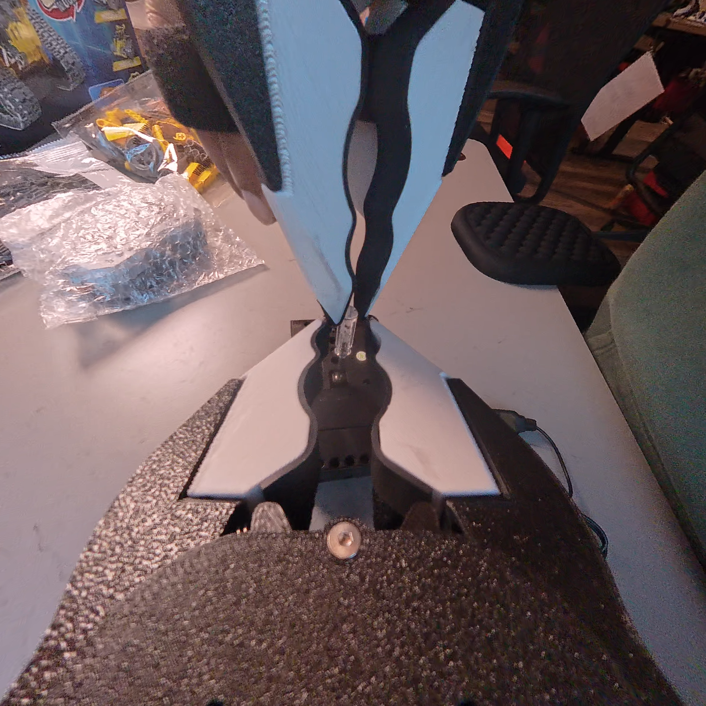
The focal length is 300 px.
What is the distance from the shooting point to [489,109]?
2.812 m

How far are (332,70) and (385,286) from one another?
20.7cm

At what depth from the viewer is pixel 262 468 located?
0.224 feet

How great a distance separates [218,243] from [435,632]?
0.284 m

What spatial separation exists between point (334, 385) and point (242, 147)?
4.93 inches

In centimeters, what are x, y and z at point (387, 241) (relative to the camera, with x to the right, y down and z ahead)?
(1.3, -4.2, 11.3)

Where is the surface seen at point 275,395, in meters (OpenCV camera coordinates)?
(-0.023, 0.013, 0.090)

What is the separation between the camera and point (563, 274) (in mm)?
299

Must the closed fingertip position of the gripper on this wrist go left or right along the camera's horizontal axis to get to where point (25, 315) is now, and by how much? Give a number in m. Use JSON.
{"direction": "left", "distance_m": 0.232}

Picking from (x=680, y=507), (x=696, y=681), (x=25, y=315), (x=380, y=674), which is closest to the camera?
(x=380, y=674)

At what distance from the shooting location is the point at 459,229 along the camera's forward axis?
0.325 meters

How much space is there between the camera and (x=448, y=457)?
0.235 feet

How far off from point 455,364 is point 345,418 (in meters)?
0.108

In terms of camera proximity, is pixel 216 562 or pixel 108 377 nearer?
pixel 216 562

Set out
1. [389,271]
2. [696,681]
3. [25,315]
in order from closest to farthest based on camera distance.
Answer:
[389,271] < [696,681] < [25,315]

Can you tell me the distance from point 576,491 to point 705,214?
0.642ft

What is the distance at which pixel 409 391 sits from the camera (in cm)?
9.2

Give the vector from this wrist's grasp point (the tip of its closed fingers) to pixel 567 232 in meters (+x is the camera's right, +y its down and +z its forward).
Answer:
(0.245, -0.123, 0.185)

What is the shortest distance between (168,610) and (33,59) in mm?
535

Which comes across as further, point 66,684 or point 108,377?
point 108,377

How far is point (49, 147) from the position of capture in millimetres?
301

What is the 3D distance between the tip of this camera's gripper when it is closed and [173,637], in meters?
0.126

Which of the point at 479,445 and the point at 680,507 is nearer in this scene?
the point at 479,445

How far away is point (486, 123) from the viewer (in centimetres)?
260.1

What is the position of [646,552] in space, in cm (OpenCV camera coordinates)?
(17.0, 11.6, 17.1)

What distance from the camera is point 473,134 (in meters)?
1.122

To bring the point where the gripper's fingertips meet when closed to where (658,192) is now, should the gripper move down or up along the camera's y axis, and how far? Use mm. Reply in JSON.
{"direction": "up", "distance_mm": 751}
